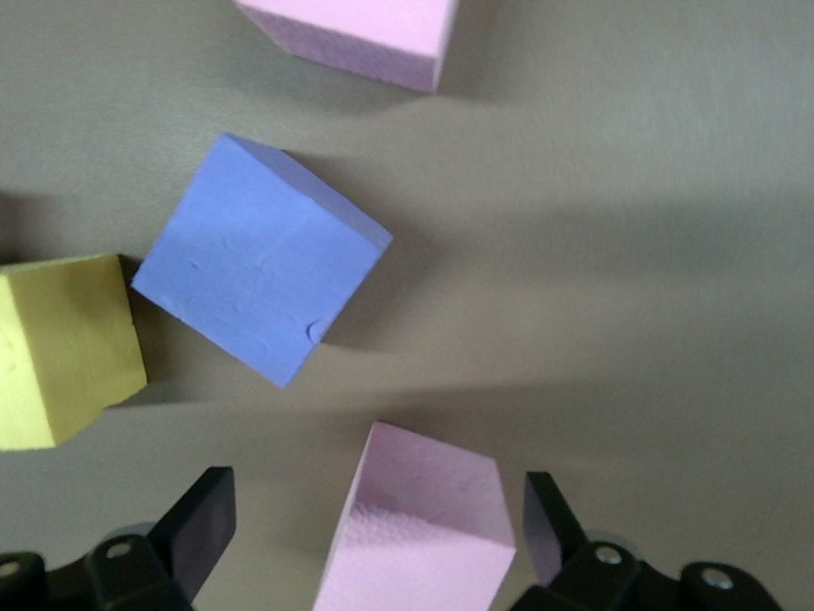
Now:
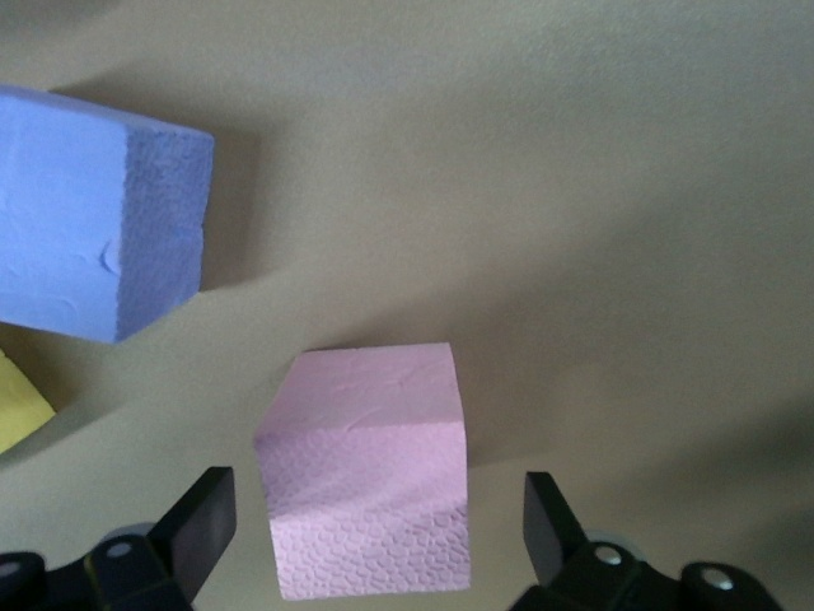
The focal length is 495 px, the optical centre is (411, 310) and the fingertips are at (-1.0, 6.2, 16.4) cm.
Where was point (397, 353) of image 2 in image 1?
[455, 454]
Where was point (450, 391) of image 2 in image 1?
[502, 514]
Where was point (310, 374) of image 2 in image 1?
[388, 450]
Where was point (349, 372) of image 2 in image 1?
[419, 460]
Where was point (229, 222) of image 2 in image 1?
[371, 300]
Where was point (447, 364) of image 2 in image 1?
[495, 483]
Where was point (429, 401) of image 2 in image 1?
[487, 518]
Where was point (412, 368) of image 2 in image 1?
[469, 477]
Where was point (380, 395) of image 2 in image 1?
[448, 496]
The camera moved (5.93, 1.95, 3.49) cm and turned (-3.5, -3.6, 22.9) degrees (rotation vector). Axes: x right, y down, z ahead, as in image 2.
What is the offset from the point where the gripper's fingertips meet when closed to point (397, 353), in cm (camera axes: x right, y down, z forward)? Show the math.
In image 1: (455, 454)
Lens distortion: small
Corrected for the turn = (455, 454) rotated by (3.5, 3.6, -22.9) degrees = (532, 390)
Shift in x = 532 - 397 = 135 px
Pixels from centre = 532 - 411 = 121 px
Depth = (focal length * move right - pixels from centre * move ahead) / shift = (495 * 5.93 - 121 * 3.49) / 135 = (2935.35 - 422.29) / 135 = 2513.06 / 135 = 18.6 cm
Right of the camera = (x - centre x) * depth / focal length = (397 - 411) * 18.6 / 495 = -0.5 cm
Down from the camera = (y - centre y) * depth / focal length = (353 - 310) * 18.6 / 495 = 1.6 cm
Offset = (right, down, depth) - fingertips = (-0.5, 1.6, 18.6) - (-1.0, 6.2, 16.4) = (0.5, -4.6, 2.2) cm
Would closing now pinch that exact spot? no
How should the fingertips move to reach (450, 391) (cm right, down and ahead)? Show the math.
In image 1: (502, 514)
Lens distortion: small
Corrected for the turn = (502, 514) rotated by (3.5, 3.6, -22.9) degrees = (598, 427)
Shift in x = 598 - 450 = 148 px
Pixels from centre = 598 - 411 = 187 px
Depth = (focal length * move right - pixels from centre * move ahead) / shift = (495 * 5.93 - 187 * 3.49) / 148 = (2935.35 - 652.63) / 148 = 2282.72 / 148 = 15.4 cm
Right of the camera = (x - centre x) * depth / focal length = (450 - 411) * 15.4 / 495 = 1.2 cm
Down from the camera = (y - centre y) * depth / focal length = (391 - 310) * 15.4 / 495 = 2.5 cm
Offset = (right, down, depth) - fingertips = (1.2, 2.5, 15.4) - (-1.0, 6.2, 16.4) = (2.2, -3.7, -1.0) cm
Would closing now pinch that exact spot? no
